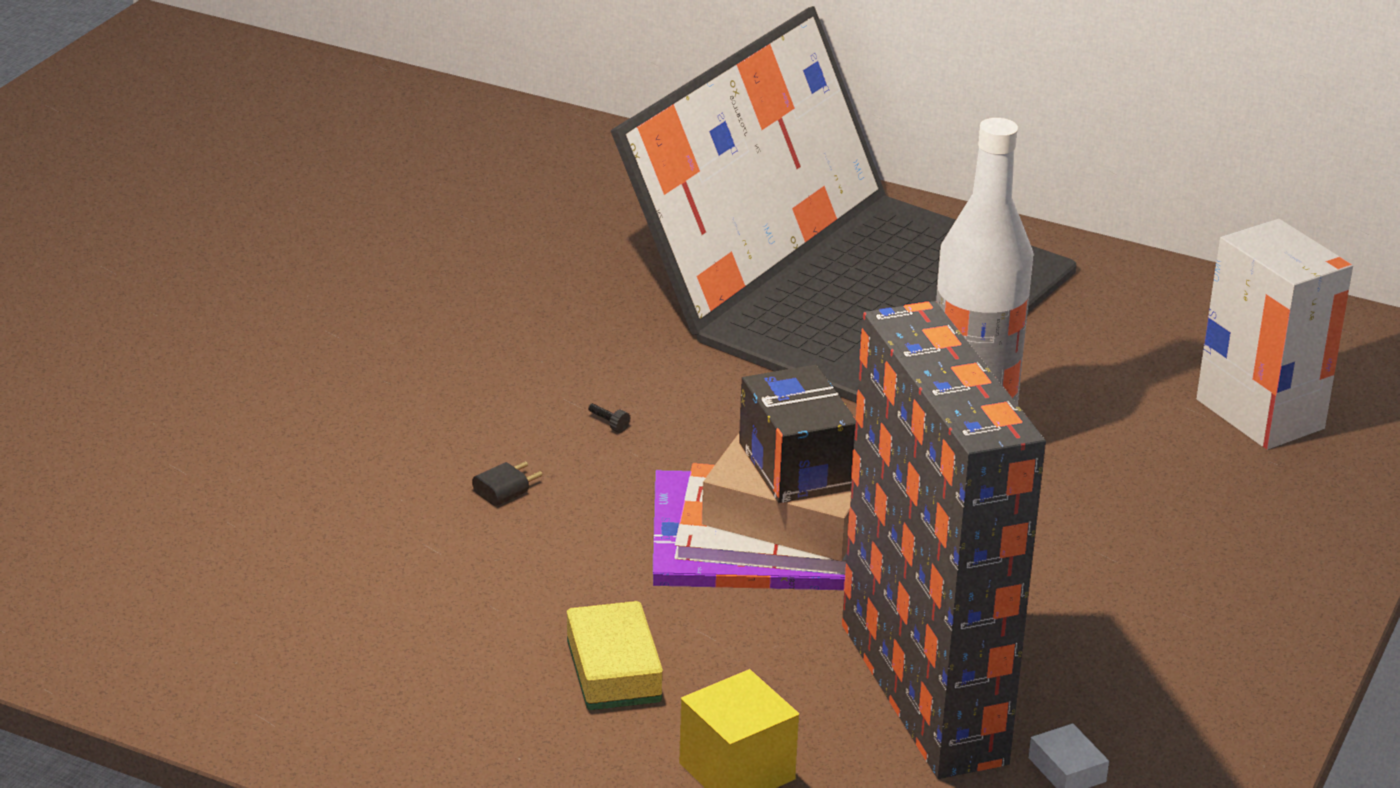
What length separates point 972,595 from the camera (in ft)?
6.44

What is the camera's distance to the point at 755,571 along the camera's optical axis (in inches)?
87.96

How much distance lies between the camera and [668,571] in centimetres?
223.1

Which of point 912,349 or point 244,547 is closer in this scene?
point 912,349

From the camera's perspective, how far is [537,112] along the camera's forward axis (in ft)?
9.58

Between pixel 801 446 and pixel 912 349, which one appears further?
pixel 801 446

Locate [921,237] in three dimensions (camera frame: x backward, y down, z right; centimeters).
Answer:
(-269.5, -14.9, 21.1)

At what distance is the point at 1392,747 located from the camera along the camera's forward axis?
2879 mm

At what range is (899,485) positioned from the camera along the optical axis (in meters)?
2.03

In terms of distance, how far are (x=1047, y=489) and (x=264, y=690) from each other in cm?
68.1

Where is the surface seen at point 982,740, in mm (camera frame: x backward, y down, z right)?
(-2040, 250, 204)

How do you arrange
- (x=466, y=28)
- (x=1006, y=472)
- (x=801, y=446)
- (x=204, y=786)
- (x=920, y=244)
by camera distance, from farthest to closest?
(x=466, y=28) → (x=920, y=244) → (x=801, y=446) → (x=204, y=786) → (x=1006, y=472)

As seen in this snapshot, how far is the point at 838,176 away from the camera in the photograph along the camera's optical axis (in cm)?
271.4

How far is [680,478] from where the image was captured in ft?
7.68

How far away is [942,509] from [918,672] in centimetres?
15.5

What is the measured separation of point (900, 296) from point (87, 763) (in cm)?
114.9

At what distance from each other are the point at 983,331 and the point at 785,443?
0.770 ft
